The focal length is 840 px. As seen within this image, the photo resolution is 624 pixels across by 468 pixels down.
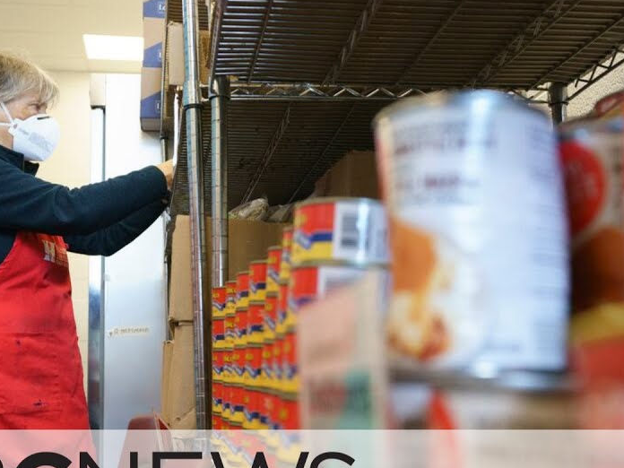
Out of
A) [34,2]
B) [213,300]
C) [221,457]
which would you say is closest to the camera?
[221,457]

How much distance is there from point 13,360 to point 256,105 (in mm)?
770

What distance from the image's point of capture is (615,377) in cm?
33

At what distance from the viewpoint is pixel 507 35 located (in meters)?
1.46

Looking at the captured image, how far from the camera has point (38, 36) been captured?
19.4 feet

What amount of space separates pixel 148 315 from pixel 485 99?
12.1 ft

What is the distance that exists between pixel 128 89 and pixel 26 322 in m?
2.38

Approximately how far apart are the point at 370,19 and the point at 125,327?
2926mm

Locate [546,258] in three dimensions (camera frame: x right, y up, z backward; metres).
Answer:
(0.13, -0.01, -0.47)

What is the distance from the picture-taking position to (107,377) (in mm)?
3976

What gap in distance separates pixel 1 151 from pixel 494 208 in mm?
1770

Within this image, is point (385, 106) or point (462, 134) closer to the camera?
point (462, 134)

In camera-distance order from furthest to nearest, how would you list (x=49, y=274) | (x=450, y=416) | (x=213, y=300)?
(x=49, y=274), (x=213, y=300), (x=450, y=416)

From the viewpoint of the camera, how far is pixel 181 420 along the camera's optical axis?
2066mm

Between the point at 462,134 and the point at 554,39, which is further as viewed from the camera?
the point at 554,39

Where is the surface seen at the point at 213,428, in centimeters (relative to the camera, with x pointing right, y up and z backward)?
(-19, -38, -165)

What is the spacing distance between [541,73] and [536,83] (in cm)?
5

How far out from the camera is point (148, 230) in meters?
4.06

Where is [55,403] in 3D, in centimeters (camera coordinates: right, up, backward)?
(-58, -38, -192)

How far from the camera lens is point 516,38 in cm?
146

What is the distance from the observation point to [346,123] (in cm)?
203

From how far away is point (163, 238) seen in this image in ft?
12.4

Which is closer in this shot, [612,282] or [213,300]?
[612,282]
